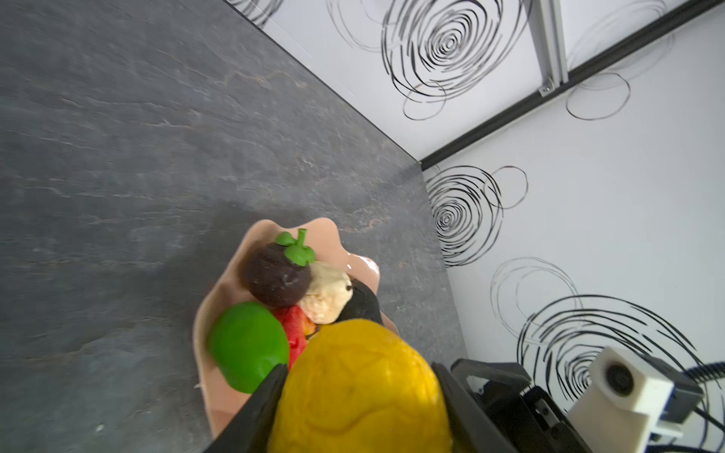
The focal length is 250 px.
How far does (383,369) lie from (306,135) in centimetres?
44.6

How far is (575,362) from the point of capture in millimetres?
572

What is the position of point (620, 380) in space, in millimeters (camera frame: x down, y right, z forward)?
(102, 191, 184)

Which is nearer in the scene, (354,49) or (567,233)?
(354,49)

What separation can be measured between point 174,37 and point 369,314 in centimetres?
40.6

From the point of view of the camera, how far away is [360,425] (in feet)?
0.20

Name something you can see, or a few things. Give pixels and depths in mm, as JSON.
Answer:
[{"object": "yellow fruit", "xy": [361, 392], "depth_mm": 65}, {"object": "lime", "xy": [247, 344], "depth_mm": 176}]

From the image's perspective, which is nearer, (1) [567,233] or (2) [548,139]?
(1) [567,233]

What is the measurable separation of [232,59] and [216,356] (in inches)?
15.59

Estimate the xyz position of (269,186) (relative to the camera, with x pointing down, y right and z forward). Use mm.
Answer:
(-58, -128, 358)

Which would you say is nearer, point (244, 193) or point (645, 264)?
point (244, 193)

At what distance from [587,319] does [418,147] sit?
2.035ft

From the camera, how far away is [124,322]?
0.20 meters

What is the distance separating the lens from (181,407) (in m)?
0.21

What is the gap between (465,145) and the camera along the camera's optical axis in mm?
837

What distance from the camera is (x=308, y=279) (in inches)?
9.55

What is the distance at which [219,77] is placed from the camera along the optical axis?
0.35m

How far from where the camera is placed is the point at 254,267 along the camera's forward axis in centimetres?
22.5
